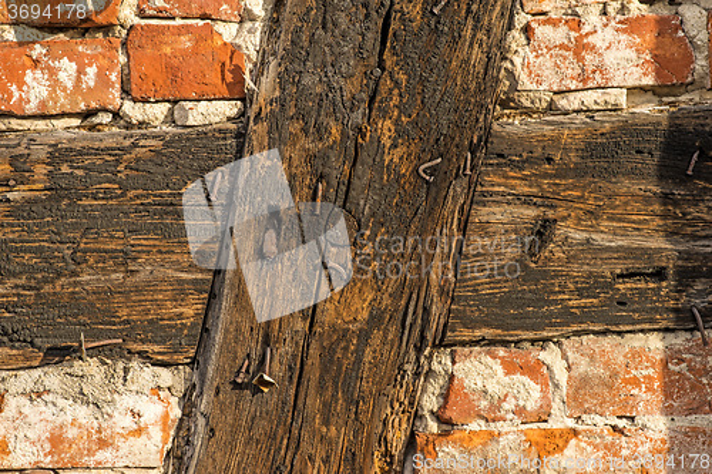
1. How far back from the lens is pixel [343, 397]? [centimeters] No need to be exact.
about 62 cm
2. The gray stone located at [205, 113] is less than 30 cm from camera, true? Write 1 for yes and 0 for no.
0
3. What depth would a depth sensor at the camera report for the rusty nail located at [265, 375]? [centimeters] No need to be exact.
about 61 cm
4. I want to know how far pixel [705, 218] is from the camera. [centimeters] No need to be exact.
about 64 cm
5. What's the distance from my viewpoint to pixel [366, 239]? [centimeters] No need to be exact.
about 62 cm
6. Quick one: depth of pixel [134, 207]? [centimeters] No need to be exact.
about 62 cm
7. What is the true 3D distance from the gray stone located at [205, 113] to the rusty nail located at [265, 375]? [centimeters] No need to be exact.
about 26 cm
